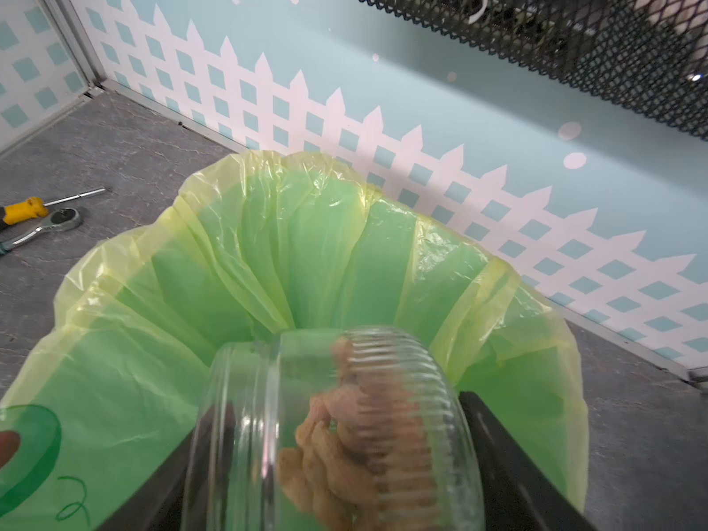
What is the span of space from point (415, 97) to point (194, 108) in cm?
41.7

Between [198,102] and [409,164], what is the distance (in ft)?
1.312

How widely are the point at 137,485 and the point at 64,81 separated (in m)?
0.737

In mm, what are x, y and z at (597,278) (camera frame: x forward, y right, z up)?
(481, 372, -18)

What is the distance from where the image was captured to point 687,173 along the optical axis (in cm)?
33.7

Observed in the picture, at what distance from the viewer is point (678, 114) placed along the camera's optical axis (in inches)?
6.66

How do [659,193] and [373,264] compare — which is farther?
[659,193]

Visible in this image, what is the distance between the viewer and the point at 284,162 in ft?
0.599

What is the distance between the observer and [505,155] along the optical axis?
0.393 meters

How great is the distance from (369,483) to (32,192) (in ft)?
1.982

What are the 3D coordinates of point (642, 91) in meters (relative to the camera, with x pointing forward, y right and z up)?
(0.167, 0.154, 0.087)

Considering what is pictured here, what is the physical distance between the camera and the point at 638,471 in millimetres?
414

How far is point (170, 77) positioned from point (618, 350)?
85.7 centimetres

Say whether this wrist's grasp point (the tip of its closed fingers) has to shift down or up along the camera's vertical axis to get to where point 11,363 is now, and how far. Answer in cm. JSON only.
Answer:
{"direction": "down", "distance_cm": 5.6}

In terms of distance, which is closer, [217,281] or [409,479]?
[409,479]

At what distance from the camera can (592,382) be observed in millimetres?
456

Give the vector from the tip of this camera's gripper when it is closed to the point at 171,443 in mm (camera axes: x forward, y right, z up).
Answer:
(47, -86, -34)

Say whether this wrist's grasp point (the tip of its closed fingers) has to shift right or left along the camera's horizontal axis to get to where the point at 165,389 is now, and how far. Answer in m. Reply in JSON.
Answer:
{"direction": "left", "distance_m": 0.088}

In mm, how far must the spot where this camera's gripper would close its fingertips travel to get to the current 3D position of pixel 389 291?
124

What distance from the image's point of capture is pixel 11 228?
37.5 cm

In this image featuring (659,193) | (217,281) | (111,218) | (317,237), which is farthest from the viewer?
(111,218)

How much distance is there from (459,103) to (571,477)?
357 mm

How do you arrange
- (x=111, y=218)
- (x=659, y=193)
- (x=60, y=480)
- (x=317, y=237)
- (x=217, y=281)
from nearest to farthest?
(x=60, y=480), (x=217, y=281), (x=317, y=237), (x=659, y=193), (x=111, y=218)

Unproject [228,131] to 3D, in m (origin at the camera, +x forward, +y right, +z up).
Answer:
(0.547, -0.242, 0.239)

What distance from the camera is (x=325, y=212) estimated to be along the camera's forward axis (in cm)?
19.8

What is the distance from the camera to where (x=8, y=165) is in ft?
1.369

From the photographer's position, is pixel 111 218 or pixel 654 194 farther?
pixel 111 218
